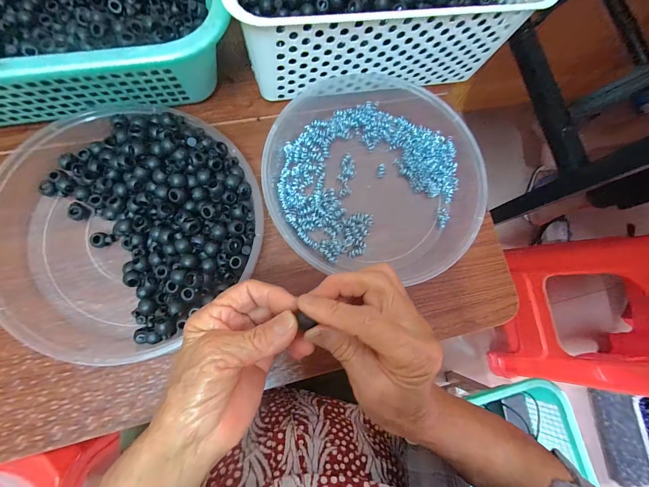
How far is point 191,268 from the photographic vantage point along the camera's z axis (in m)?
0.256

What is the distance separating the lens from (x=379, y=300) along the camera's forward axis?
0.629ft

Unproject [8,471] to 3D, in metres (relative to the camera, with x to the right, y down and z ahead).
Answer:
(-0.499, 0.361, 0.454)

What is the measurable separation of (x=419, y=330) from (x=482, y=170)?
21.0cm

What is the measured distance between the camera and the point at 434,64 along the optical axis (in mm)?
328

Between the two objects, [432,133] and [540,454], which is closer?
[540,454]

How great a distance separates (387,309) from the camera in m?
0.190

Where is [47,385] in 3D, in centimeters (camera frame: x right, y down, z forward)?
(-24.9, 12.7, 25.8)

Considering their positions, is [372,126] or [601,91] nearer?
[372,126]

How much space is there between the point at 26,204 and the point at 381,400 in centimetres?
36.0

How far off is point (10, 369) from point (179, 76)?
30.8cm

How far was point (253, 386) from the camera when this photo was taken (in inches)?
8.18

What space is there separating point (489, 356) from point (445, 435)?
79.5 cm

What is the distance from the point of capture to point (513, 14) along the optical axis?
279mm

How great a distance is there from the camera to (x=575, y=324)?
3.797ft

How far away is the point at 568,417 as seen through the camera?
0.548m

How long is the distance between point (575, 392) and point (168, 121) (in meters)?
1.331

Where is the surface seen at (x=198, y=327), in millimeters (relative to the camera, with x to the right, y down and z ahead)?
(-87, 58, 198)

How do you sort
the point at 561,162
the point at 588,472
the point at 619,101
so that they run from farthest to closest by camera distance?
the point at 588,472 > the point at 561,162 > the point at 619,101

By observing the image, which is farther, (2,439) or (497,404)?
(497,404)

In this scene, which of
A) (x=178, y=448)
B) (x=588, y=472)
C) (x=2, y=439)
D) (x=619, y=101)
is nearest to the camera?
(x=178, y=448)

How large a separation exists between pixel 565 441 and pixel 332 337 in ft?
2.221

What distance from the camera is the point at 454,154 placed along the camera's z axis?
1.061ft
